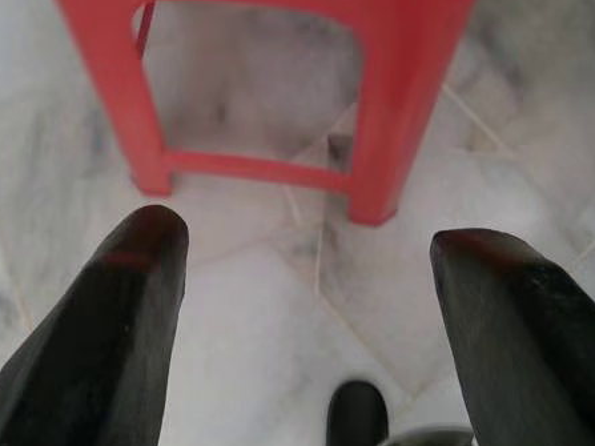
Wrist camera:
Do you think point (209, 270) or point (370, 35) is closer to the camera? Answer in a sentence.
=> Point (370, 35) is nearer the lens.
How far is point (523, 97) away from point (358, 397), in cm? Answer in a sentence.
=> I get 45.0 centimetres.
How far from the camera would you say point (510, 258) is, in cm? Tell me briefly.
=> 8.1 centimetres or so.
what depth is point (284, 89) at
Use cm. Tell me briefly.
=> Roughly 73.0 centimetres.
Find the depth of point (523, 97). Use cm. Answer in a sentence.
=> That's 73.6 centimetres.
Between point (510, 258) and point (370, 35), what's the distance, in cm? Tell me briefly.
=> 26.9 centimetres
